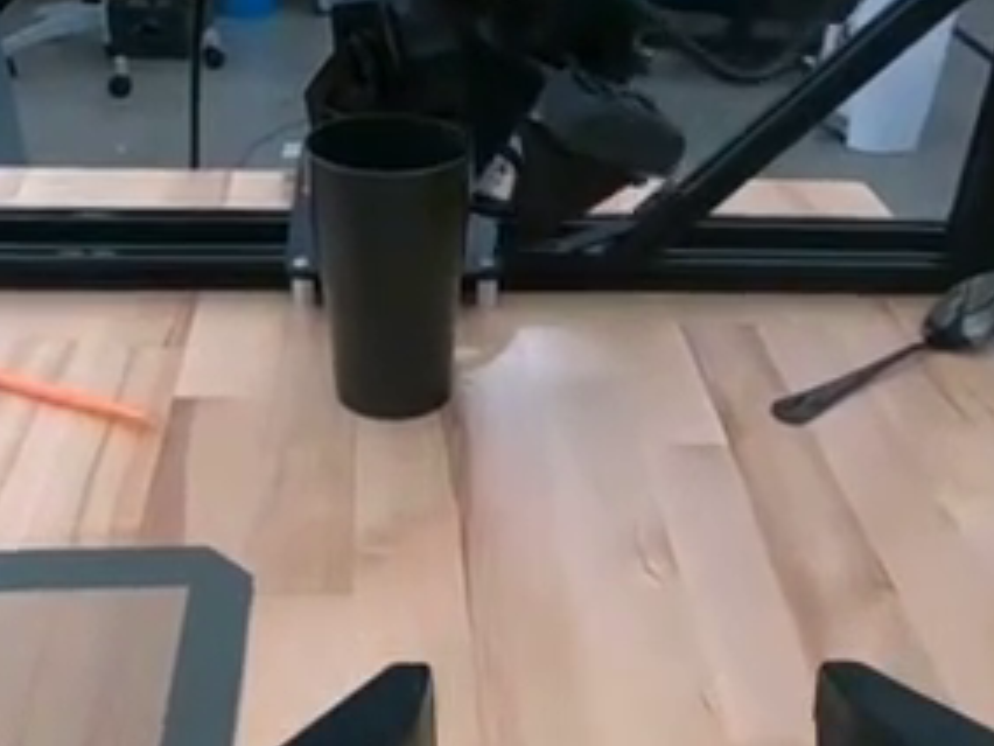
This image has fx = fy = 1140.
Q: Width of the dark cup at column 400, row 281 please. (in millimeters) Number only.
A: 66
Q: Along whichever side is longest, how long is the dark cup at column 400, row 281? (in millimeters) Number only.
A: 145
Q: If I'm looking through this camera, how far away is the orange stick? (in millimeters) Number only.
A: 562
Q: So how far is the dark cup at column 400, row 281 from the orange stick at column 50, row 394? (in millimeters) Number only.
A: 188
